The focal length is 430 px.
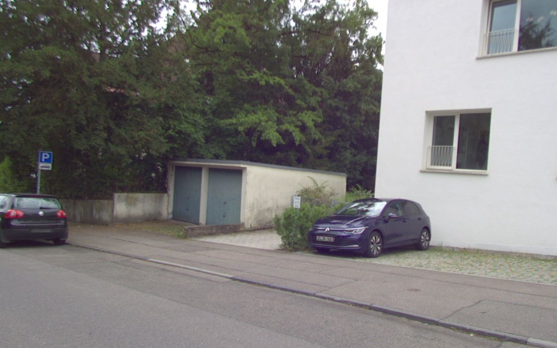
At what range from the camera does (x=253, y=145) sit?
23.2 meters

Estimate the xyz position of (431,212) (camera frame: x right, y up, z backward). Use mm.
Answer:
(4868, -1201, -13433)

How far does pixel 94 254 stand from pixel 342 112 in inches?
655

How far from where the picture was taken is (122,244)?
12868mm

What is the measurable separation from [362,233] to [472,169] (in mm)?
5224

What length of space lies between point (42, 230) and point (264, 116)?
1061 centimetres

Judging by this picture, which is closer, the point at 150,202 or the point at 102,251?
the point at 102,251

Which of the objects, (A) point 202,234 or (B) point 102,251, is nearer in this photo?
(B) point 102,251

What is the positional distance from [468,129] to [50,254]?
2845 centimetres

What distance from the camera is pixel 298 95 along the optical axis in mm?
22844

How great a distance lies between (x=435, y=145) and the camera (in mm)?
13789

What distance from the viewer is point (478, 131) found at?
30469mm

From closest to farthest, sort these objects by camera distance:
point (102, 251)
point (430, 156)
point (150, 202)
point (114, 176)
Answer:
point (102, 251), point (430, 156), point (114, 176), point (150, 202)

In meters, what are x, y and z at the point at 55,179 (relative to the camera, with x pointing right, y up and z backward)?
(-10.98, -0.29, -22.08)

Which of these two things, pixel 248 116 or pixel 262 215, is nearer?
pixel 262 215

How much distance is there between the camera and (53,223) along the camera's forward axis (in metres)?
12.6

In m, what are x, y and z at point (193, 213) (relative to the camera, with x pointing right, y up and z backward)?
(-3.59, -1.65, -18.62)

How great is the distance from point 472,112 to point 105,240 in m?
12.1

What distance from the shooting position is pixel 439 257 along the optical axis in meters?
10.4

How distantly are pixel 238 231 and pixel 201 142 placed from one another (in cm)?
525

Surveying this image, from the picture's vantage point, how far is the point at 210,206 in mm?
17758

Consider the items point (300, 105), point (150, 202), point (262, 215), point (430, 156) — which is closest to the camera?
point (430, 156)

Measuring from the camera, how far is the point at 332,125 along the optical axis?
25363 millimetres
